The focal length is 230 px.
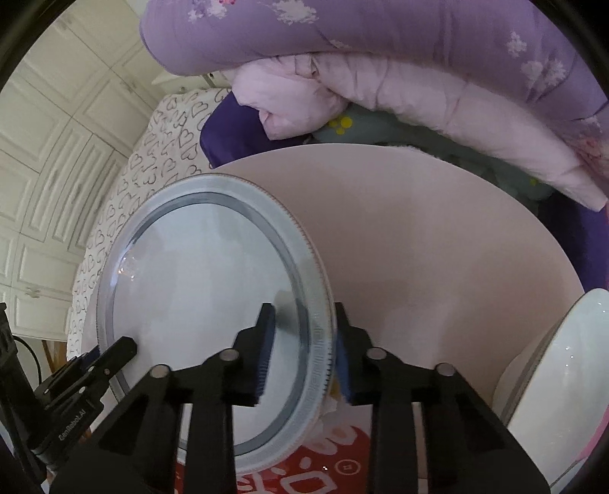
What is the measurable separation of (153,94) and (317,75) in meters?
1.465

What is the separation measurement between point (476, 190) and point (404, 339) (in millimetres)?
102

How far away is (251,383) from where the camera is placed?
65 mm

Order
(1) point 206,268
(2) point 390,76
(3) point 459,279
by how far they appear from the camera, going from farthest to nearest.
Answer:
1. (2) point 390,76
2. (1) point 206,268
3. (3) point 459,279

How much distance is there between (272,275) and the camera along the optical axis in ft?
0.410

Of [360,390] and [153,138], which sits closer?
[360,390]

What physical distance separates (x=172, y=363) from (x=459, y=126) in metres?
0.462

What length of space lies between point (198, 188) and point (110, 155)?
1546mm

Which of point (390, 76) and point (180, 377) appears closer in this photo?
point (180, 377)

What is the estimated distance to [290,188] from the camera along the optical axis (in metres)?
0.148

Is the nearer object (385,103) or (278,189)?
(278,189)

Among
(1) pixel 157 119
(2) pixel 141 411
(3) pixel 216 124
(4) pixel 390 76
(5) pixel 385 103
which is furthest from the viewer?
(1) pixel 157 119

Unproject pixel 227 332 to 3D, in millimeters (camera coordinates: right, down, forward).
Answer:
(-45, 51, 133)

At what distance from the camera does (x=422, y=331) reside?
0.107 metres

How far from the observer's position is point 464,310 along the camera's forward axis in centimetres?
10.2

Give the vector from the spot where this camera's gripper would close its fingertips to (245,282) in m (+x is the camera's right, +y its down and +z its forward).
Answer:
(-0.032, -0.017, 0.005)

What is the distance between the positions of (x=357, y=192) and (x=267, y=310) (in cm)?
8.6

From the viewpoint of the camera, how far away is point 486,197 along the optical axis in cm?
11.2

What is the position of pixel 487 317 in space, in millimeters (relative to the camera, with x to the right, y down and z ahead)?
(106, 38, 97)

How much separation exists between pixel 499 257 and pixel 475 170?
1.469ft

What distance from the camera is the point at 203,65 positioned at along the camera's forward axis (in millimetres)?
294

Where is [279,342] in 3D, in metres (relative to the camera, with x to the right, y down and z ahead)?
(-0.010, 0.048, 0.114)

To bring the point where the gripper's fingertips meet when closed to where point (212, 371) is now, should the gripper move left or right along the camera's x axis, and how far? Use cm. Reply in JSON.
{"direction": "left", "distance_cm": 2.9}

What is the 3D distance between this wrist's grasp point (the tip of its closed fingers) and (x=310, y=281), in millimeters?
31

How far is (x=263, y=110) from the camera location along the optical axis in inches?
14.11

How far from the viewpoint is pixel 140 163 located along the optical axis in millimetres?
862

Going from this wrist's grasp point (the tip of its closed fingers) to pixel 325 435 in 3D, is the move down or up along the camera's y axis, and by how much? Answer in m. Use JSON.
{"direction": "down", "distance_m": 0.072}
